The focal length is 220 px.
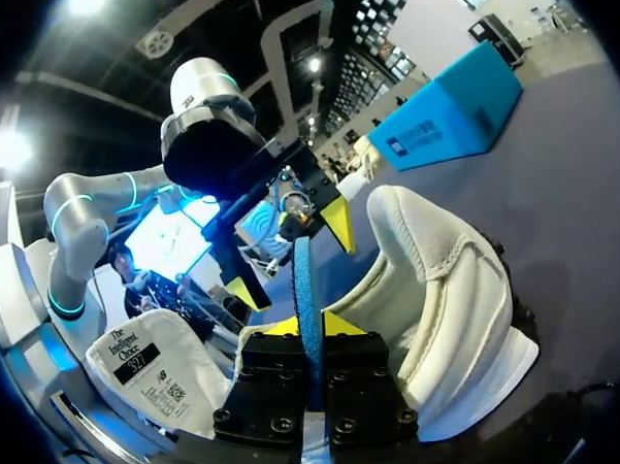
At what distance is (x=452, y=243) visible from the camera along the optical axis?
0.07 metres

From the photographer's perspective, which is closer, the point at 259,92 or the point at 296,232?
the point at 296,232

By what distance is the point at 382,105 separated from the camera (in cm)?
603.5

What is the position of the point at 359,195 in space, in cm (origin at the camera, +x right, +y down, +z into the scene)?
(17.9, -13.3, 76.7)

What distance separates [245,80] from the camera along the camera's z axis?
483.3cm

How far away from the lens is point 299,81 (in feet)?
19.88

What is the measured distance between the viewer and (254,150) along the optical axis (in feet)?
0.57

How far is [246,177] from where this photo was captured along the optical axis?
0.18 metres

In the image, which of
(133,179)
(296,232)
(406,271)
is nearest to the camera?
(406,271)

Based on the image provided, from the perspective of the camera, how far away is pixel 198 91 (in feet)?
0.62

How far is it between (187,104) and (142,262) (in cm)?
191.8

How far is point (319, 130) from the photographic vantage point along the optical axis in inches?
281.45

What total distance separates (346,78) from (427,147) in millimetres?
7908

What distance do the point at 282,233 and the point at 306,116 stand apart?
591.0 cm

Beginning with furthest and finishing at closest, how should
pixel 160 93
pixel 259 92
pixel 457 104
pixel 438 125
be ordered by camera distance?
pixel 259 92
pixel 160 93
pixel 438 125
pixel 457 104

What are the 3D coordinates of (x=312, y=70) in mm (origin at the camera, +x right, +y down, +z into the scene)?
(23, -5452, 5864)

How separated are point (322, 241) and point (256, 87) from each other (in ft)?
21.51

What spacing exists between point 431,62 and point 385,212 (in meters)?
6.35

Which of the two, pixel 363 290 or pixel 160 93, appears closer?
pixel 363 290

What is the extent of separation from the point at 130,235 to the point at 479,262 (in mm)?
2204

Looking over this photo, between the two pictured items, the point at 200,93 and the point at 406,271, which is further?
the point at 200,93

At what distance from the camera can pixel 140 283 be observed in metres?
1.20

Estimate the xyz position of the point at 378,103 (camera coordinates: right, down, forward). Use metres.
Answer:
(2.229, -4.280, 6.061)
